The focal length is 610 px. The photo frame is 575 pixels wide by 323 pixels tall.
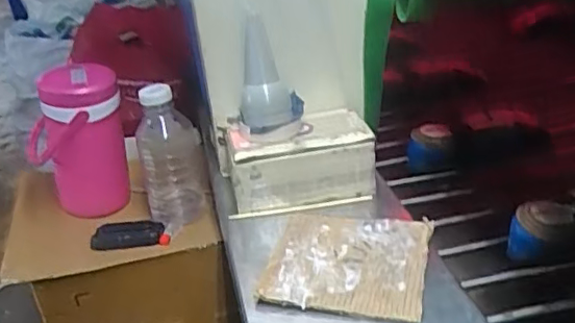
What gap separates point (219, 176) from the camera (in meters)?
0.941

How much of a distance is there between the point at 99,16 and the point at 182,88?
0.681 ft

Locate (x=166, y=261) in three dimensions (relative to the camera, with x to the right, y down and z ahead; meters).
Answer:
(-0.184, 0.151, 0.930)

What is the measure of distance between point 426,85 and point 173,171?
48.2 centimetres

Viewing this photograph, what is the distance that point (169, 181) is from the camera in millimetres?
984

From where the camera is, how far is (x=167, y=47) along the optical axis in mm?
1123

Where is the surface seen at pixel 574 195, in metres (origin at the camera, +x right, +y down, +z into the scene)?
(0.360, 0.042, 0.768)

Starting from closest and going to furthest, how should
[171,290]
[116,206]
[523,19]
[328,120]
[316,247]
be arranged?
[316,247] → [328,120] → [171,290] → [116,206] → [523,19]

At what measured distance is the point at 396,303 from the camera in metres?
0.640

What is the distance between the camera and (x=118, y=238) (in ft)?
3.093

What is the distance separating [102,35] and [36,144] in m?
0.245

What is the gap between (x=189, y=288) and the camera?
3.137 feet

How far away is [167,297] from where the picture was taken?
0.964 metres

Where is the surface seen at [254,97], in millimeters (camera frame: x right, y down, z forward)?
(-44, -86, 819)

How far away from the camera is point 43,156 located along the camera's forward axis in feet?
3.354

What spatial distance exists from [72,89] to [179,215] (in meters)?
0.262

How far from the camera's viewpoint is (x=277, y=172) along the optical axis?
0.808m

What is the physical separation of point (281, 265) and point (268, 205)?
12.9 centimetres

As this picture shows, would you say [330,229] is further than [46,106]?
No

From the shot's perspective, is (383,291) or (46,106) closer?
(383,291)

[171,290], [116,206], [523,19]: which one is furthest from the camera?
[523,19]

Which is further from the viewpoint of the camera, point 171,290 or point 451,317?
point 171,290

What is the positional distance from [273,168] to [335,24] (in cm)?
25.9
